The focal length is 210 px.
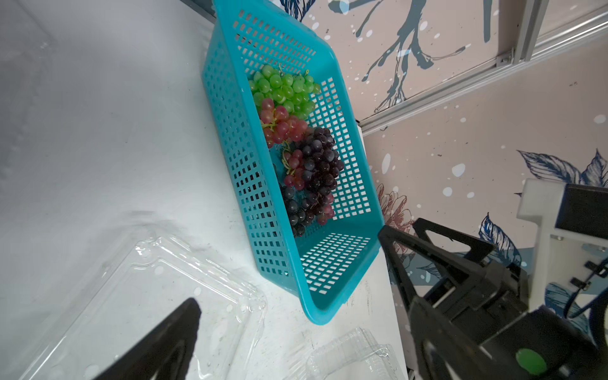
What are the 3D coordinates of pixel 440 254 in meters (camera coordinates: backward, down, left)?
(-0.162, 0.049, -0.105)

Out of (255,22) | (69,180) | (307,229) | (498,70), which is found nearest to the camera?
(69,180)

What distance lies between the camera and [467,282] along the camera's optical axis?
0.474 feet

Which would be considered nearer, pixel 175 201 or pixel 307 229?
pixel 175 201

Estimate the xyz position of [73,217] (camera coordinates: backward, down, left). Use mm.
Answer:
(-170, 23, 184)

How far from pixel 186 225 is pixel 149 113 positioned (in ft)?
0.39

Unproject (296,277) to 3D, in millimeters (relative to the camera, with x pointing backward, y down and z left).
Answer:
(-203, 82, 6)

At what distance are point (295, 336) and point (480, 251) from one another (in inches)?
10.33

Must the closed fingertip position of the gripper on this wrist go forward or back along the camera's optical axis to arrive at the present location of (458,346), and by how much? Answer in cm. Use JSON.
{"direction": "back", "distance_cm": 2.8}

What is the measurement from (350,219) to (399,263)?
9.16 inches

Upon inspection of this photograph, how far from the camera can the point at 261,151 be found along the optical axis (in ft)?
0.67

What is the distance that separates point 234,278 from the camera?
0.866 ft

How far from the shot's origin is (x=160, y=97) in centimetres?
24.4

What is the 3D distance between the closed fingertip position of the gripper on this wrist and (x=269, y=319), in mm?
232

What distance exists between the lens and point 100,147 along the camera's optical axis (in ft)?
0.63

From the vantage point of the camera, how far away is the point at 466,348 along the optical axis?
6.6cm

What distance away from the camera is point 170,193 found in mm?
229

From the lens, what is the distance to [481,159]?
0.55 m

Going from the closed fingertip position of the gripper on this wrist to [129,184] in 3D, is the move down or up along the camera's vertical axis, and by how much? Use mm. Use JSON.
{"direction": "up", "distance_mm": 52}

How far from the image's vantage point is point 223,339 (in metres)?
0.24

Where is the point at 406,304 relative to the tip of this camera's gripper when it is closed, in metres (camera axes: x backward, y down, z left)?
(-0.082, 0.042, -0.086)

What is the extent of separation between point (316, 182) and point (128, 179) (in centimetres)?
23.5

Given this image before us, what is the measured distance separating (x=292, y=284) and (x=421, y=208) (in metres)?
0.55

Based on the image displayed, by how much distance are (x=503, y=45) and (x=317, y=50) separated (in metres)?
0.49

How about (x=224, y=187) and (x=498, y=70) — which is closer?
(x=224, y=187)

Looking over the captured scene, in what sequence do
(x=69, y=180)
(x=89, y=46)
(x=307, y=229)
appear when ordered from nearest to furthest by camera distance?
(x=69, y=180) → (x=89, y=46) → (x=307, y=229)

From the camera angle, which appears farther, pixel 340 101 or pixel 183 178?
pixel 340 101
